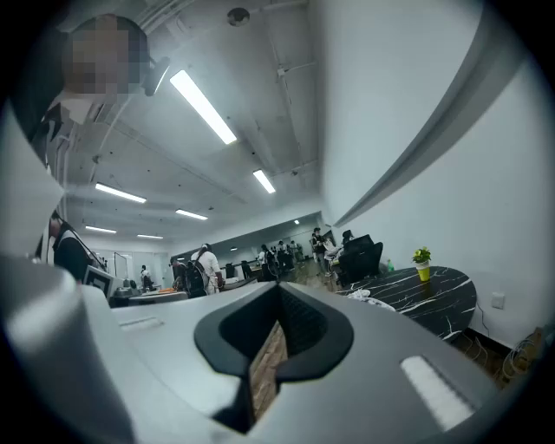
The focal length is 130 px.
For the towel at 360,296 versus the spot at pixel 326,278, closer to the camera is the towel at 360,296.
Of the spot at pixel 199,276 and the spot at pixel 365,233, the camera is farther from the spot at pixel 365,233.
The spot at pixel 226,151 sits 2.5 m from the camera.
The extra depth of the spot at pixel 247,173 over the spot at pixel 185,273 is 1.9 m.
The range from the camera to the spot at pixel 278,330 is 1.6 m.
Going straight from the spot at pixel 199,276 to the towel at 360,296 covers 1.9 m.
